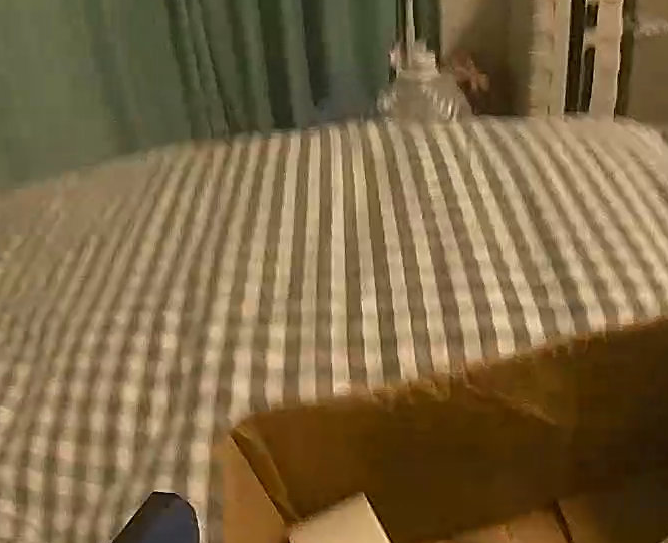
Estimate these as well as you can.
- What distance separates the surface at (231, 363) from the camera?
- It's roughly 34.6 centimetres from the lens.
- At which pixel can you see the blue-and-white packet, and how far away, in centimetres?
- I can't answer that: there isn't a blue-and-white packet in the photo.
